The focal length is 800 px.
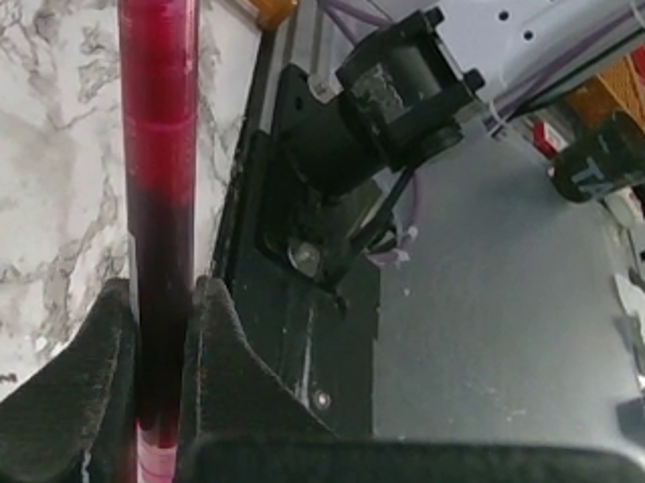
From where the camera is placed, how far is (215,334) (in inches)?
4.45

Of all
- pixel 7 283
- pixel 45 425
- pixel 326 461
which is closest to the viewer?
pixel 326 461

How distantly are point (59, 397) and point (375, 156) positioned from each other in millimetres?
471

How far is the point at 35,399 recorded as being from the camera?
0.285 ft

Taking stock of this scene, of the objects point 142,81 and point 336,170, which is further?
point 336,170

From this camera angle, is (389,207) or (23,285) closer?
(23,285)

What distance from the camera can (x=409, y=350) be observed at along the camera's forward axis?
0.591m

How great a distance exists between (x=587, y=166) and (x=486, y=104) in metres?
0.457

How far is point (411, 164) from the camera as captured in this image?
53.3cm

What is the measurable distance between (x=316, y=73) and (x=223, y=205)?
206 mm

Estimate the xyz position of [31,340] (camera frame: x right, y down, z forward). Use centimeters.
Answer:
(-13.9, 4.8, 36.7)

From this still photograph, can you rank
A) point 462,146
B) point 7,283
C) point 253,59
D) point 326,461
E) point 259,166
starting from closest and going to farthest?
point 326,461
point 7,283
point 259,166
point 253,59
point 462,146

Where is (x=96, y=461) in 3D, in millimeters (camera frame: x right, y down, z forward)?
(-20, 19, 69)

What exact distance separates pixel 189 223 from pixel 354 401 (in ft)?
1.393

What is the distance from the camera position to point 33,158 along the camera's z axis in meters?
0.415

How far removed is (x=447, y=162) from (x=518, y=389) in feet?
0.739

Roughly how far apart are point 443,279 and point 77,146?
343 millimetres

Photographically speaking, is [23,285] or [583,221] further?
[583,221]

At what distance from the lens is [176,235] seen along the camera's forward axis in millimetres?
108

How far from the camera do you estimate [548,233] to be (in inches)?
34.65

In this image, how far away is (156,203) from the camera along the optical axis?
0.341 ft

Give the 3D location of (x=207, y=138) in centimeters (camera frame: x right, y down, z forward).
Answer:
(-7.9, -7.1, 53.6)

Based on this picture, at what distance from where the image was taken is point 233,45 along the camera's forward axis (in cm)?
61.2
